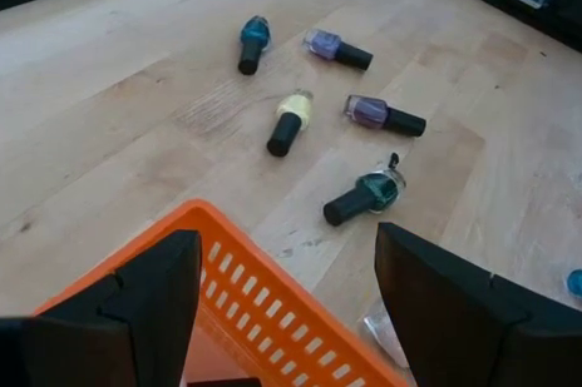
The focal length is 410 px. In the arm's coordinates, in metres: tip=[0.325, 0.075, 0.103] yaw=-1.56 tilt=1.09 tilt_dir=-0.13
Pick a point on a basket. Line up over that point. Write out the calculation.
Basket: pixel (277, 326)
Going straight down, the gripper lands at: (210, 357)
Gap right in the image ≈ 0.023 m
Gap up in the image ≈ 0.005 m
Image right, in the arm's axes = (cos(yaw), sin(yaw)) = (cos(-1.56), sin(-1.56)) = (0.011, -1.000)
Image up, in the arm's axes = (-sin(yaw), cos(yaw)) = (1.000, 0.011)
Move = gap right · image right + gap up · image up = 0.023 · (0.011, -1.000) + 0.005 · (1.000, 0.011) = (0.005, -0.023) m
New position = tip + move = (0.325, 0.075) + (0.005, -0.023) = (0.330, 0.052) m
Distance to move = √(0.005² + (-0.023)²) = 0.024 m
Lined up before moving (within 0.02 m)? 0.024 ≥ 0.02, so no
